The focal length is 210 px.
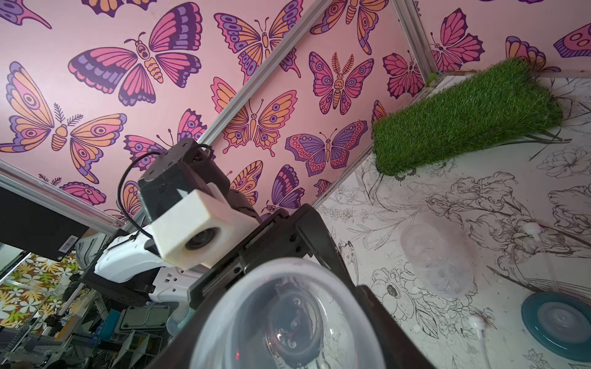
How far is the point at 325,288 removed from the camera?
0.080m

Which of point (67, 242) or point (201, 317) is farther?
point (67, 242)

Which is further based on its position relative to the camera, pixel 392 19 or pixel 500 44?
pixel 392 19

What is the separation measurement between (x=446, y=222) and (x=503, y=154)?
0.168 m

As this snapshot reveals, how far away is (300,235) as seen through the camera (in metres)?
0.166

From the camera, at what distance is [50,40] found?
1.453 ft

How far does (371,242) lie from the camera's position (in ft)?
1.631

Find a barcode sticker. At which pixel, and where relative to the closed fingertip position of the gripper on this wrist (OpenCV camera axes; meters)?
(68, 243), offset (-0.728, 0.142, 0.585)

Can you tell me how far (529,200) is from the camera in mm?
346

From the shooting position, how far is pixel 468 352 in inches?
11.82

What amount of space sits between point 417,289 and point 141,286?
0.511 m

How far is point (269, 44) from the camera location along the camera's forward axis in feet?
1.808

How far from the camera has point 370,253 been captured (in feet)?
1.589

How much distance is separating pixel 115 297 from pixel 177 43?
1.716 ft

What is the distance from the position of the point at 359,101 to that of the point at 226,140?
0.446 m

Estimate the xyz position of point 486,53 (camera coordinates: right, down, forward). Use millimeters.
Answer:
(502, -305, 530)

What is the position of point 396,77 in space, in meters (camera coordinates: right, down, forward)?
(0.354, -0.321, 0.690)
